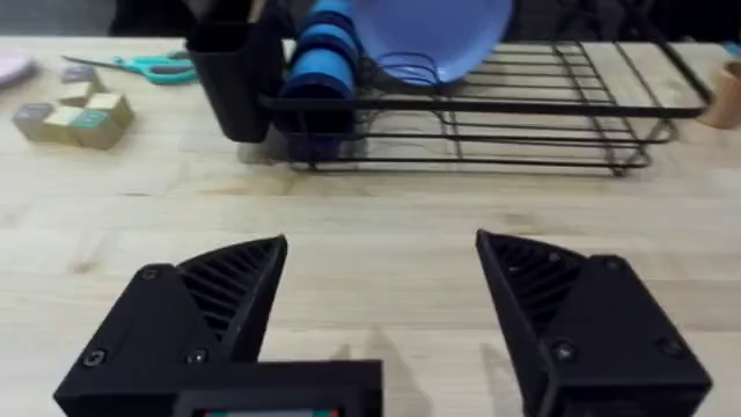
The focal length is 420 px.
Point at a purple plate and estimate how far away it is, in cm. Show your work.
Pixel: (428, 38)
Edge pixels: (361, 42), (497, 42)
Span in the image = 497 − 361 = 136 px
Actual span ≈ 15.6 cm
Depth = focal length × actual span / span in the image = 420 × 15.6 / 136 = 48.2 cm
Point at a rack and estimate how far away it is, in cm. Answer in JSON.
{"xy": [536, 111], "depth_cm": 35.7}
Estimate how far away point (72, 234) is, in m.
0.382
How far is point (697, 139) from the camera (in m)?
0.477
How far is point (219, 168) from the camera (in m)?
0.440
